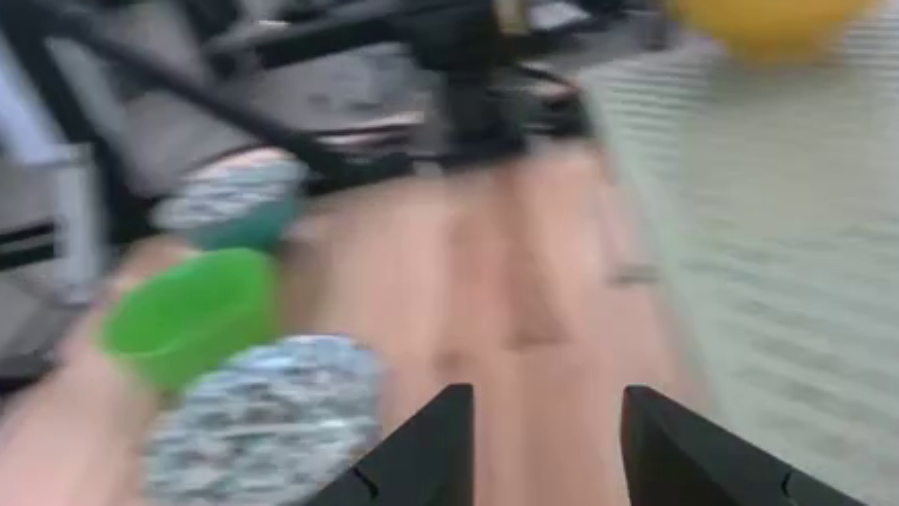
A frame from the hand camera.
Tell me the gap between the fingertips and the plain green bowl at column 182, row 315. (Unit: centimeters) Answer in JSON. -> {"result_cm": 44.8}
